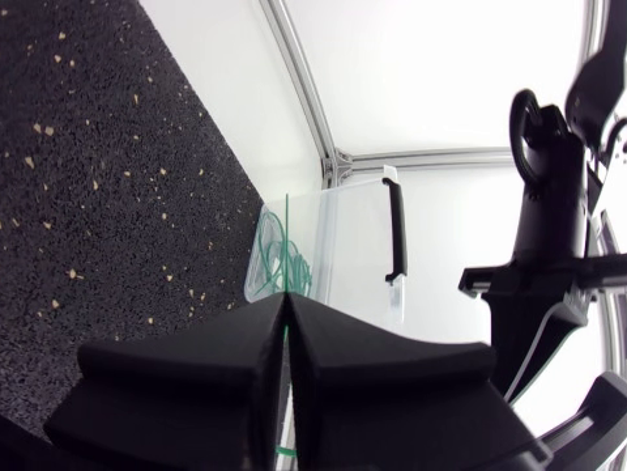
Which sits closer to the camera, pixel 435,13 or pixel 186,149, in this frame?
A: pixel 186,149
B: pixel 435,13
=> A
Which sits closer to the camera, pixel 470,92 or pixel 333,268, in this frame?
A: pixel 470,92
B: pixel 333,268
=> B
Which sits closer to the camera, pixel 502,196 or pixel 221,84, in this frame?
A: pixel 502,196
B: pixel 221,84
=> B
